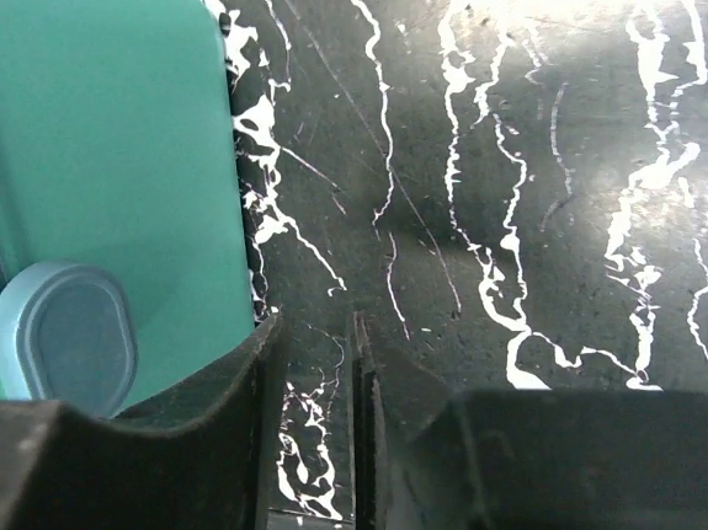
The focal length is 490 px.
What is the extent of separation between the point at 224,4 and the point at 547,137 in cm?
14.3

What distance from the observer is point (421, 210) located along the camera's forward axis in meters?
0.21

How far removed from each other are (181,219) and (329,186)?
0.07 meters

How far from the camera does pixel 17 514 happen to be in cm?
2.8

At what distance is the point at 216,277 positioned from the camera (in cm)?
21.4

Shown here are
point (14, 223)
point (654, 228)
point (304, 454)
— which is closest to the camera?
point (14, 223)

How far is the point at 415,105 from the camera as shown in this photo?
7.65 inches

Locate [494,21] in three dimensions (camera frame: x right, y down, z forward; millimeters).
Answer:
(51, -88, 175)

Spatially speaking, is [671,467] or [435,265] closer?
[671,467]

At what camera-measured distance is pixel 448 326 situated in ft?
0.74

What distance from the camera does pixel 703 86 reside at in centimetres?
16.3

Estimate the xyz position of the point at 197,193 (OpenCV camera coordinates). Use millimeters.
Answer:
(-63, -29, 194)

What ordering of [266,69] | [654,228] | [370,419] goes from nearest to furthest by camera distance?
1. [370,419]
2. [654,228]
3. [266,69]

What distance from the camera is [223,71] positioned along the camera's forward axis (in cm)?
20.6

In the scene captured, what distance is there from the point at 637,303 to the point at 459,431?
19.5 cm

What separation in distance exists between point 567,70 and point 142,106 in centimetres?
14.8

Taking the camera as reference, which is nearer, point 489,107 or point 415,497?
point 415,497

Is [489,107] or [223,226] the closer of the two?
[489,107]

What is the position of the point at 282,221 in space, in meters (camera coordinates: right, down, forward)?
(-0.034, -0.021, 0.232)

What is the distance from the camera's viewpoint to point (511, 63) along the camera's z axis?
0.18 metres

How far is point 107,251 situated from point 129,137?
38mm

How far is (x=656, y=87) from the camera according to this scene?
0.17 meters
